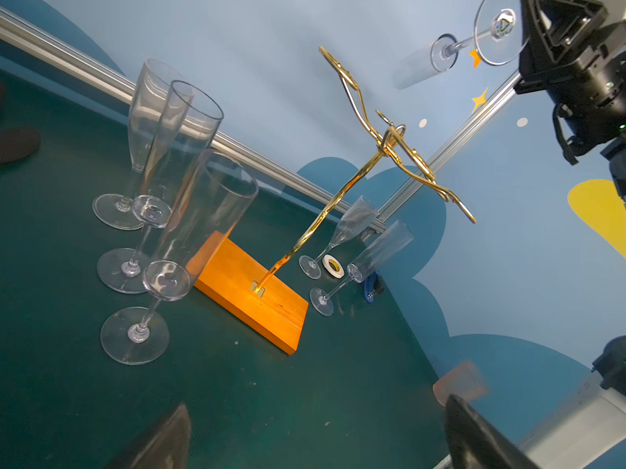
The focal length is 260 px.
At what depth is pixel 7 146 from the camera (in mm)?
342

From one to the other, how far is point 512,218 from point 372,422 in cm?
65.1

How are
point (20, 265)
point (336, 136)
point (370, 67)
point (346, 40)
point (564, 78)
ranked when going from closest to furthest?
point (20, 265)
point (564, 78)
point (346, 40)
point (370, 67)
point (336, 136)

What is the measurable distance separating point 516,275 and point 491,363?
236mm

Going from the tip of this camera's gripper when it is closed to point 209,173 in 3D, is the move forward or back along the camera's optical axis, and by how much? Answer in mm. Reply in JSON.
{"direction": "forward", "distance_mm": 103}

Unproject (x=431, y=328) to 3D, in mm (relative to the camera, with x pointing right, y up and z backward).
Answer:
(383, -286, -821)

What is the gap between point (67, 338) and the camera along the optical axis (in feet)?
0.853

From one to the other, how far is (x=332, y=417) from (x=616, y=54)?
0.543m

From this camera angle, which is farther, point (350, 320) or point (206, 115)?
point (350, 320)

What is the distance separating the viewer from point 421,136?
2.877ft

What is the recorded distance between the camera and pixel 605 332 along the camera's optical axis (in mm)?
566

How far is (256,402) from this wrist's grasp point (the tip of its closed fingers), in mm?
304

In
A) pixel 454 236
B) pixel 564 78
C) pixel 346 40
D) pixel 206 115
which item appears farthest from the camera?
pixel 454 236

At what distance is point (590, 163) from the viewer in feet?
2.181

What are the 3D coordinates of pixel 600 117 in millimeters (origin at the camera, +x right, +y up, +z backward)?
(349, 132, -333)

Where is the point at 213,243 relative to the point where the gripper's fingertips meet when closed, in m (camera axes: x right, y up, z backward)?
(-0.085, 0.052, -0.137)

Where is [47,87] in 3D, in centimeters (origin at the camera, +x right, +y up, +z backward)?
(-43.8, 22.6, -46.5)

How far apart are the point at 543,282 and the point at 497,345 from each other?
191 mm

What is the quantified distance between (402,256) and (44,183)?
913mm

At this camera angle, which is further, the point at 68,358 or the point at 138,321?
the point at 138,321

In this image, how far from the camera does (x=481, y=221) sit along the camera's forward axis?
2.628 ft

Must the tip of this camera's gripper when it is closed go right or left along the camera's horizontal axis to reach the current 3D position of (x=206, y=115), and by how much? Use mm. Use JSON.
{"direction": "left", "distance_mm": 94}

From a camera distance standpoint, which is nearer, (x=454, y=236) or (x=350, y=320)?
(x=350, y=320)

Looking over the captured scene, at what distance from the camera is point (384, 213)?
103.6 cm

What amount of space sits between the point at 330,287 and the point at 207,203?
1.599ft

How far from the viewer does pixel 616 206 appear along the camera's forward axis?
2.009ft

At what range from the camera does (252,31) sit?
21.08 inches
